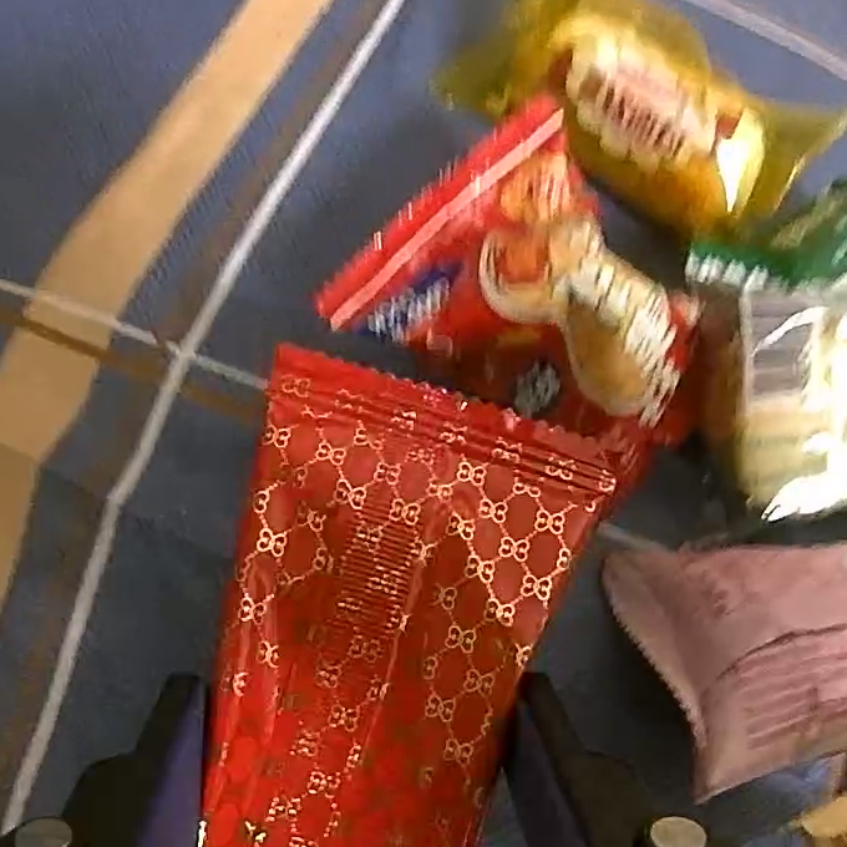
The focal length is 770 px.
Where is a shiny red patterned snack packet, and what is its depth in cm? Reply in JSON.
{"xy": [412, 537], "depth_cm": 11.5}
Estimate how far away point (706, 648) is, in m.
0.13
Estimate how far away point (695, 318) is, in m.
0.15
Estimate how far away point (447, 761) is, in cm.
11.0
